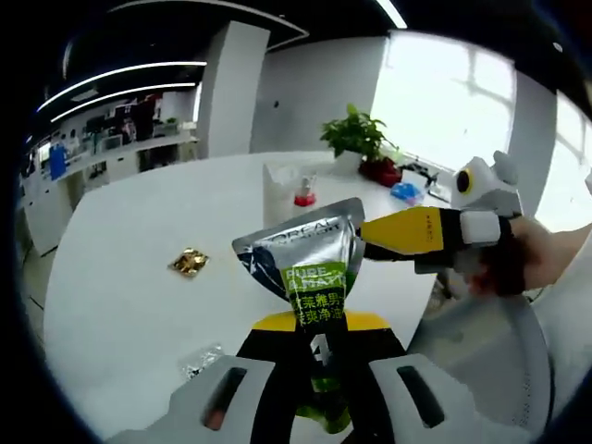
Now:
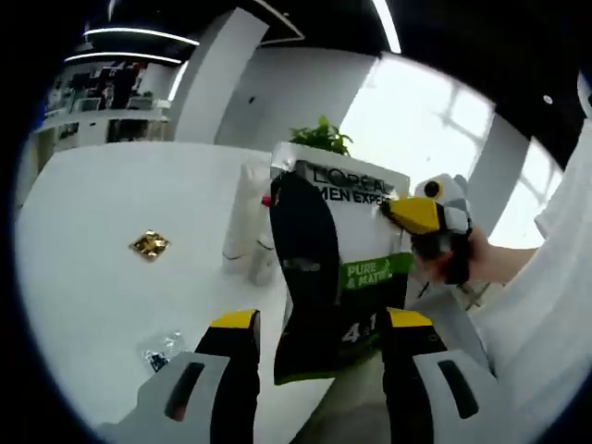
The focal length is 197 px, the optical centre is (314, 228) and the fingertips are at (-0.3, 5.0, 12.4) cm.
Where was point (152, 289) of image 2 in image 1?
[192, 307]
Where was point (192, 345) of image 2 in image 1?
[234, 351]
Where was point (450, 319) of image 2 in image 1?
[515, 321]
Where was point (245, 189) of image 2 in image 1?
[271, 191]
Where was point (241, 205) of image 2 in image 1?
[271, 210]
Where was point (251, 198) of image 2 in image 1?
[280, 201]
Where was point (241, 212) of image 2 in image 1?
[271, 216]
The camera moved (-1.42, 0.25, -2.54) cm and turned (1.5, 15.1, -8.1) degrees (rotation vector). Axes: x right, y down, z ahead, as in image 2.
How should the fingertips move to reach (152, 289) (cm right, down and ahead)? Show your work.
In image 1: (192, 307)
Lens distortion: too large to triangulate
Estimated depth ≈ 18.9 cm
Right of the camera ≈ -22.2 cm
Down from the camera ≈ 8.5 cm
Offset = (right, down, depth) - fingertips = (-22.2, 8.5, 18.9) - (-0.3, 5.0, 12.4) = (-21.9, 3.5, 6.5) cm
Between the fingers? no
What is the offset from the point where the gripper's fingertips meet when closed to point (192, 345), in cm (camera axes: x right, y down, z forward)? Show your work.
In image 1: (234, 351)
Lens distortion: too large to triangulate
Estimated depth ≈ 16.5 cm
Right of the camera ≈ -14.2 cm
Down from the camera ≈ 13.7 cm
Offset = (right, down, depth) - fingertips = (-14.2, 13.7, 16.5) - (-0.3, 5.0, 12.4) = (-13.9, 8.7, 4.1) cm
Between the fingers? no
